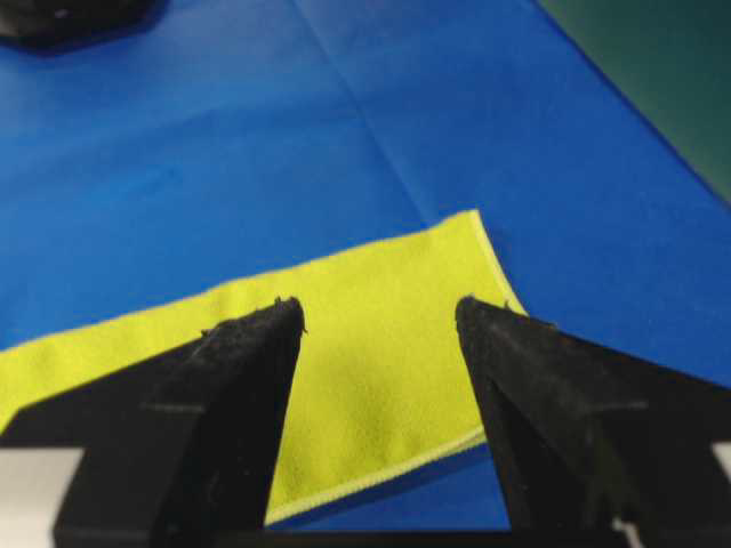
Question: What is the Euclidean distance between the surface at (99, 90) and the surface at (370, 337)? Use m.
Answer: 0.326 m

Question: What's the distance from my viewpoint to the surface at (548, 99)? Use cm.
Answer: 52.5 cm

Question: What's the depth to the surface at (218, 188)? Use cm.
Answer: 49.5 cm

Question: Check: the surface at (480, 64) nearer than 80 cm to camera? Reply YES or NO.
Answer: YES

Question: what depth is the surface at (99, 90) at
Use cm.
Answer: 56.8 cm

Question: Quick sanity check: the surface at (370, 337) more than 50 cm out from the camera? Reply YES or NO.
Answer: NO

